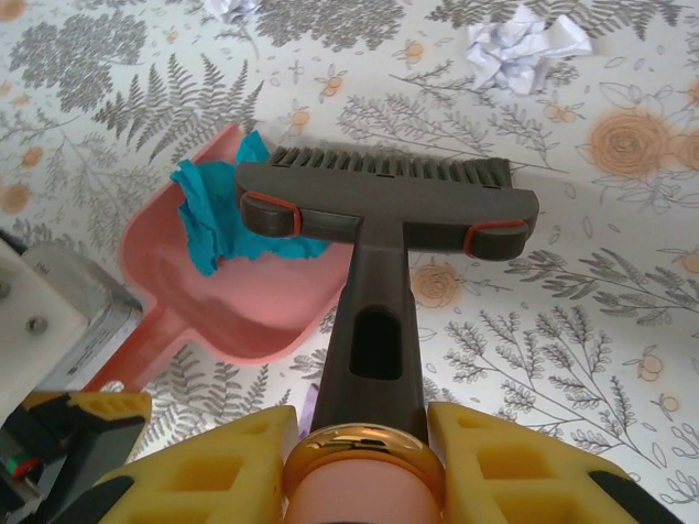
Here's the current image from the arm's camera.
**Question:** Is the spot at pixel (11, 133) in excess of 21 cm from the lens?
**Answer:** yes

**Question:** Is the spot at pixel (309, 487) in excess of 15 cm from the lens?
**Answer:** no

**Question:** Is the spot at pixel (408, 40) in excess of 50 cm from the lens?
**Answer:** no

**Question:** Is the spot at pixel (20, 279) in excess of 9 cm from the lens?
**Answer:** yes

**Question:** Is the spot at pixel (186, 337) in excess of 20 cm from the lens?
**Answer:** yes

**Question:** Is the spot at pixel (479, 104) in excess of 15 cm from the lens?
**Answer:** yes

